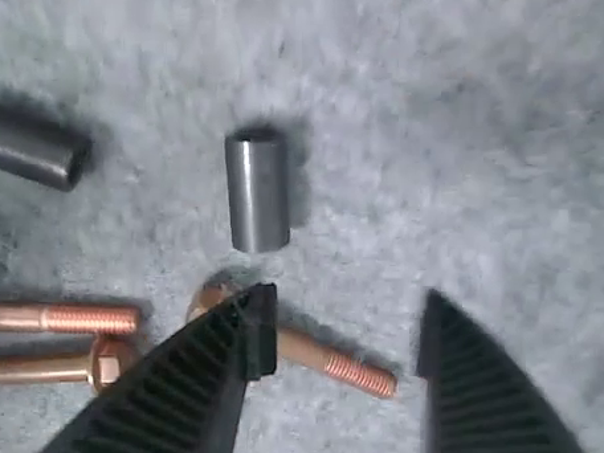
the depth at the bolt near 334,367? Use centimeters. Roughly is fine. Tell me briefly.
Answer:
In this image, the depth of the bolt near 334,367 is roughly 20 centimeters.
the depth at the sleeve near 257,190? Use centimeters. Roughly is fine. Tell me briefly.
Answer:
In this image, the depth of the sleeve near 257,190 is roughly 17 centimeters.
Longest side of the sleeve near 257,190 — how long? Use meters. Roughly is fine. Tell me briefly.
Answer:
End to end, the sleeve near 257,190 spans about 0.04 meters.
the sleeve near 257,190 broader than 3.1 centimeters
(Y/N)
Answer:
N
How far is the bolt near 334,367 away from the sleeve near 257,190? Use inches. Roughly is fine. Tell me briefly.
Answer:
Between the bolt near 334,367 and the sleeve near 257,190, the distance is 3 inches.
